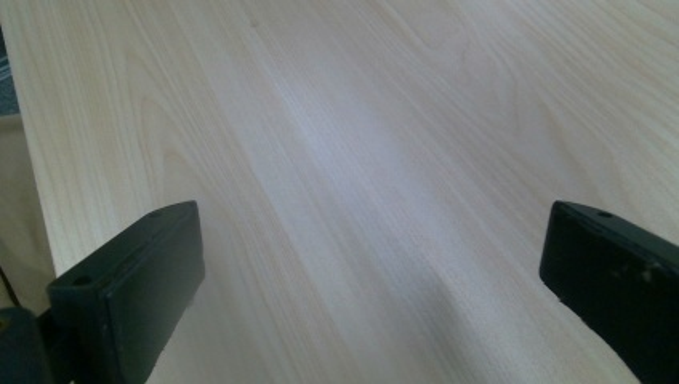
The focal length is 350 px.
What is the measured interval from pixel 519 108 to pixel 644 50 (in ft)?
0.267

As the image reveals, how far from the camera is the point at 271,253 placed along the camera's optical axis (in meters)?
0.163

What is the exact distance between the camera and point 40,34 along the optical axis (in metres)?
0.228

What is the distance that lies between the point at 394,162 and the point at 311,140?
45 millimetres

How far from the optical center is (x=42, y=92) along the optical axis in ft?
0.685

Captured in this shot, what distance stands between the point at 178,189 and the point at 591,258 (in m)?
0.172

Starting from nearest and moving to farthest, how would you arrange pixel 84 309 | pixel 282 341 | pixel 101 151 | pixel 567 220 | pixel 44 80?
1. pixel 84 309
2. pixel 567 220
3. pixel 282 341
4. pixel 101 151
5. pixel 44 80

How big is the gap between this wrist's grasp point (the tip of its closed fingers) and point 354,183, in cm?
6.2

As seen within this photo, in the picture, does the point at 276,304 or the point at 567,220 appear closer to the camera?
the point at 567,220

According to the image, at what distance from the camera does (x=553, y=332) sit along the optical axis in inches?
5.61

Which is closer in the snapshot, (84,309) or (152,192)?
(84,309)

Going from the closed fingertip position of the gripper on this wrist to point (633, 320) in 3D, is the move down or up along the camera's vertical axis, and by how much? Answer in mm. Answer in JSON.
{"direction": "down", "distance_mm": 19}

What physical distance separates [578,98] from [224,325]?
210 millimetres

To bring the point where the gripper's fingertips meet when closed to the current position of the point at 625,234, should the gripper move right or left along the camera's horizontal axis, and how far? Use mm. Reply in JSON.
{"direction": "right", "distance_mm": 51}

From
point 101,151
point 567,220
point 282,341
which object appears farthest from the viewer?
point 101,151

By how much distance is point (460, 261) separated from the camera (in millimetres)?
156

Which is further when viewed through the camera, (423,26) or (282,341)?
(423,26)

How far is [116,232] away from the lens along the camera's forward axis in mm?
171

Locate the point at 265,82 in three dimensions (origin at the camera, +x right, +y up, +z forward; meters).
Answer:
(-0.043, 0.063, 0.201)

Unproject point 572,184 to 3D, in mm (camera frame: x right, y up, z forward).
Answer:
(112, 3, 165)

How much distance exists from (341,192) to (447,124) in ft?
0.220

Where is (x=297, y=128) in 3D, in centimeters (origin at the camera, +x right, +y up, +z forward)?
(-2.3, 3.4, 18.8)

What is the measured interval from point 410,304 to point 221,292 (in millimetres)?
85

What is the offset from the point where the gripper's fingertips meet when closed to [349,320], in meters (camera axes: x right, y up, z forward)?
(-0.004, -0.049, 0.037)

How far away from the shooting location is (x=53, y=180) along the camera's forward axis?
0.606 ft

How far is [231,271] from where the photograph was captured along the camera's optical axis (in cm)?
16.1

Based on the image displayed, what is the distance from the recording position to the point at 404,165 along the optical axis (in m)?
0.175
